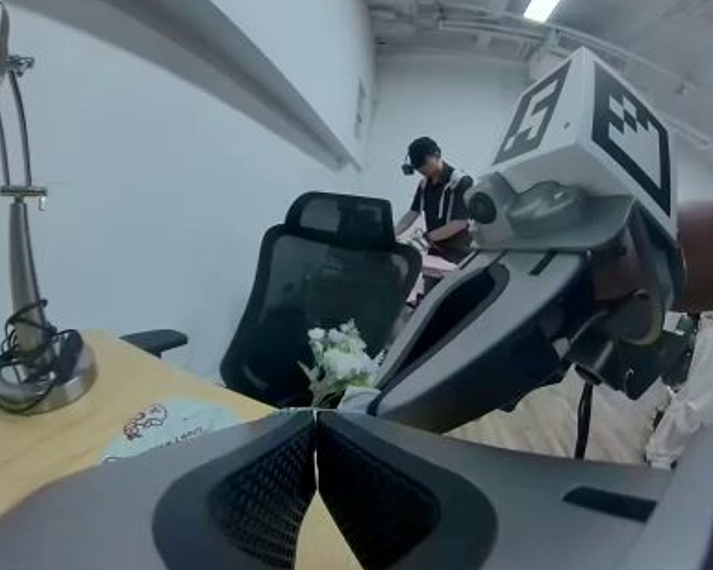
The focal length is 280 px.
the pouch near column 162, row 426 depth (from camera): 181 mm
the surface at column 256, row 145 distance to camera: 1145 mm
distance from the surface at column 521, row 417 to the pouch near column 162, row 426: 1891 mm
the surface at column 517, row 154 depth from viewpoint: 119 mm
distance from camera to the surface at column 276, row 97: 1165 mm
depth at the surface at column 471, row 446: 71 mm
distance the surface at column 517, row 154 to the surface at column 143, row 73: 869 mm
